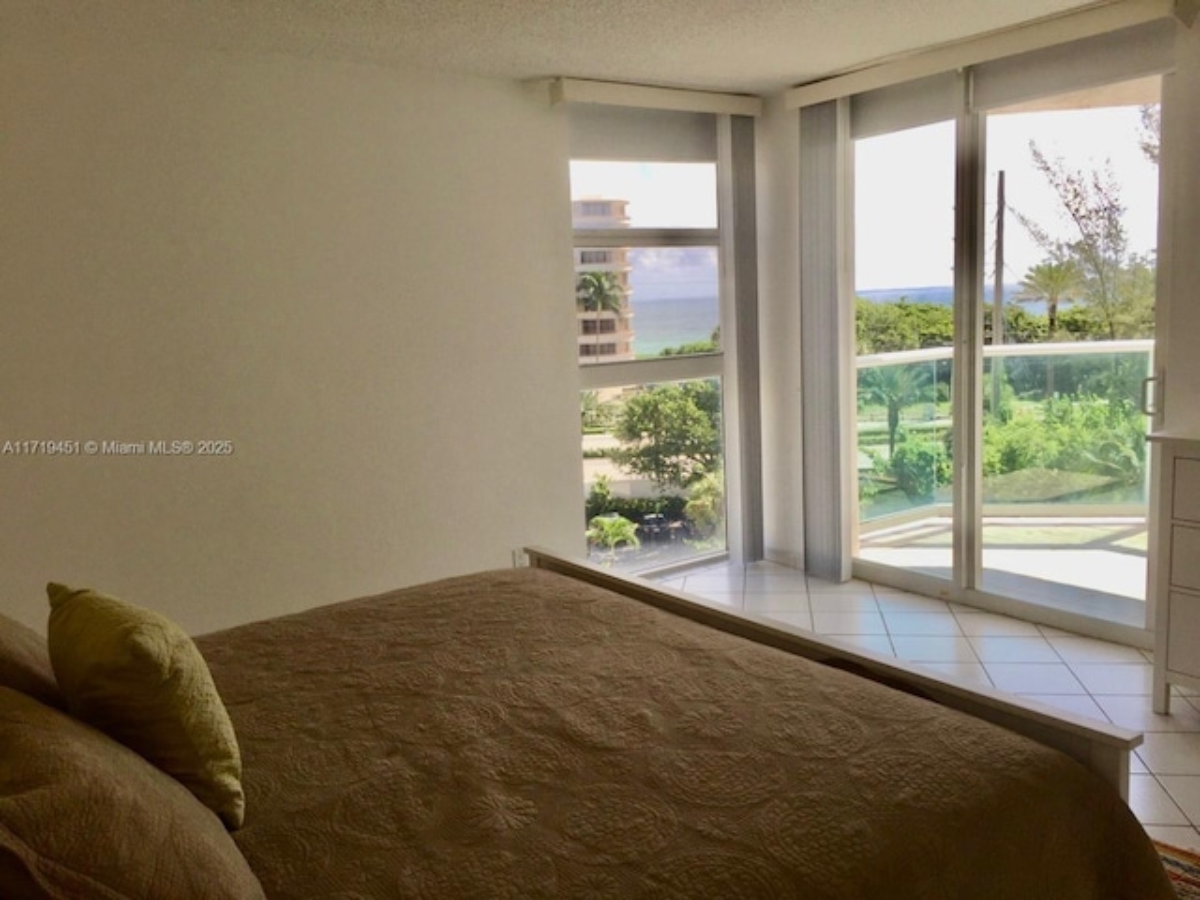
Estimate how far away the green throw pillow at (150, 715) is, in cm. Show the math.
Opposite edges: (50, 583), (237, 829)
Real size ≈ 46.6 cm
Size in the image = √((237 − 50)² + (829 − 583)²) = 309 px
Focal length ≈ 980 px
Distance from the camera = focal length × real size ÷ size in the image = 980 × 46.6 ÷ 309 = 147.8 cm
